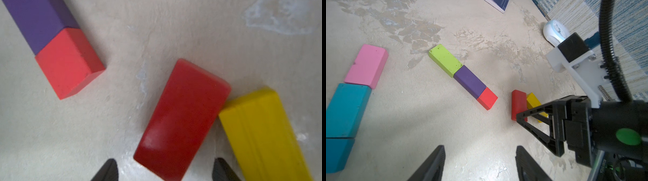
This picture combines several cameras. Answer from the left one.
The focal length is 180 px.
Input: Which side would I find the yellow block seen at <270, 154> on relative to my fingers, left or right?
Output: Right for the yellow block seen at <270, 154>.
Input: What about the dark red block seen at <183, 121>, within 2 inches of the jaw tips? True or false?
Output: True
